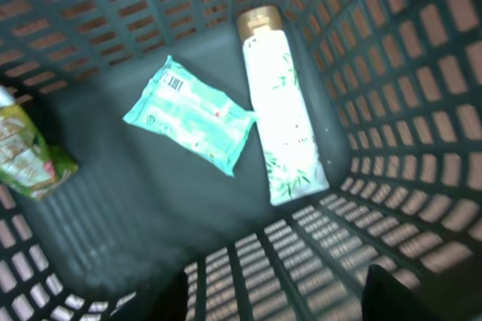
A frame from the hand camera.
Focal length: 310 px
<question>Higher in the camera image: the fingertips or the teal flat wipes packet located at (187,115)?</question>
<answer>the teal flat wipes packet located at (187,115)</answer>
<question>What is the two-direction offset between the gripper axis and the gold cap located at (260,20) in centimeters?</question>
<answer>1.0 to the left / 7.3 up</answer>
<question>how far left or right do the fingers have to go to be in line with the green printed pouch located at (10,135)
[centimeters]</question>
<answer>21.3 to the left</answer>
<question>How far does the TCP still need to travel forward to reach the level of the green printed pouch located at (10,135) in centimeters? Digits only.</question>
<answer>17.0</answer>
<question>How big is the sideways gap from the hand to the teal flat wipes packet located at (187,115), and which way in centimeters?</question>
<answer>8.8 to the left</answer>
